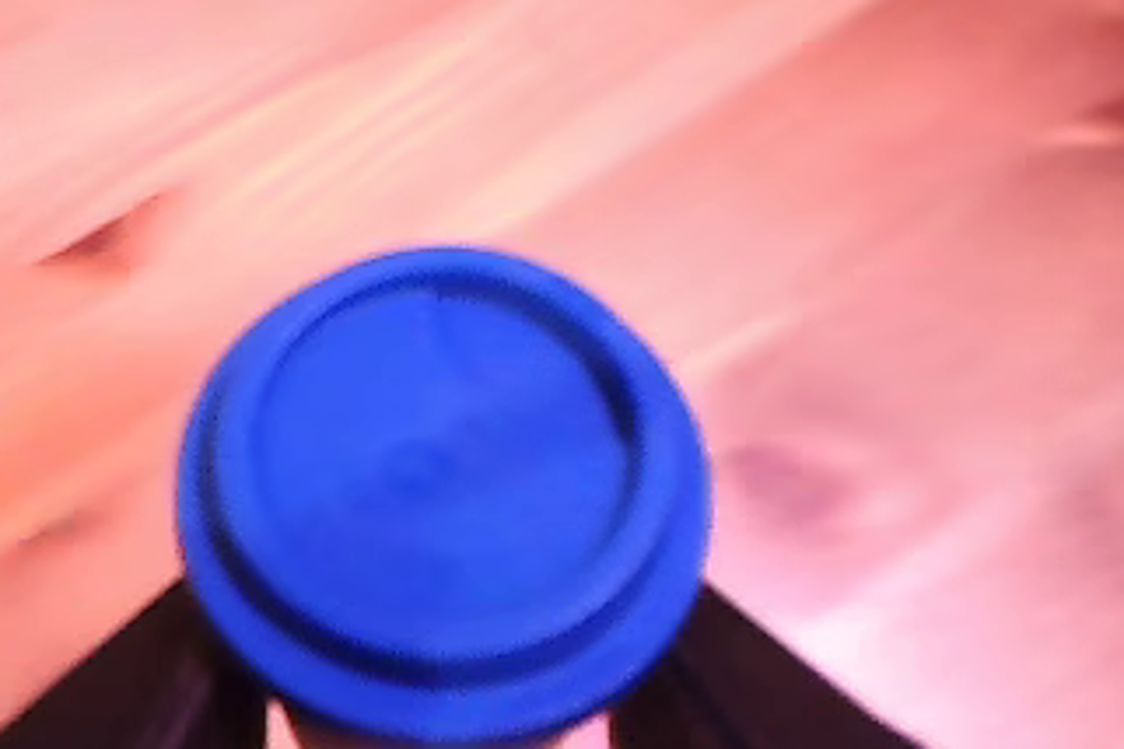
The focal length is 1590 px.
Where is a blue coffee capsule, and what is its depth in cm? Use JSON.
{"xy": [442, 491], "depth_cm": 9.3}
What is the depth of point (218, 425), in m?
0.095
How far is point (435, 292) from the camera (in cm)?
10.2
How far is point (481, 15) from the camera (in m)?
0.326
